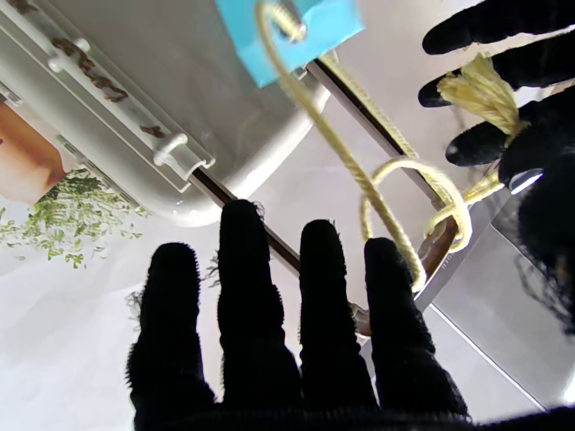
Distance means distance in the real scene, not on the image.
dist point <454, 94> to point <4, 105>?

51.9 centimeters

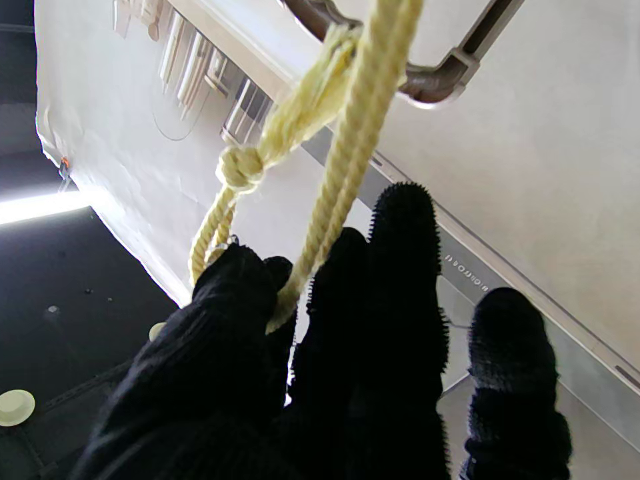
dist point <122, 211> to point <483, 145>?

74.8 centimeters

